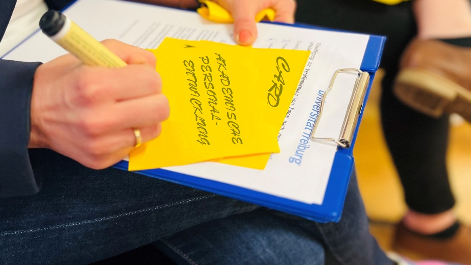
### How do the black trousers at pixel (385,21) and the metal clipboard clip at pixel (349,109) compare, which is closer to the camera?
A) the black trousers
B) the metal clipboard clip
B) the metal clipboard clip

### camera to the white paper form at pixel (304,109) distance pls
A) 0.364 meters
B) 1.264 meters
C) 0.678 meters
C) 0.678 meters

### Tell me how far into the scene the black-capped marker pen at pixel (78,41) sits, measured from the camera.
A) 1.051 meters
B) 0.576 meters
B) 0.576 meters

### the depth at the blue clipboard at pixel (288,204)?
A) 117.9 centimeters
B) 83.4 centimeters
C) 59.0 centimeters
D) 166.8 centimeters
C) 59.0 centimeters

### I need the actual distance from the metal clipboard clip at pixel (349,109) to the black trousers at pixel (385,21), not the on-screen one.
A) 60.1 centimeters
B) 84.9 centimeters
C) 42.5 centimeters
C) 42.5 centimeters

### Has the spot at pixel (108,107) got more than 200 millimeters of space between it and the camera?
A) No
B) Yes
B) Yes

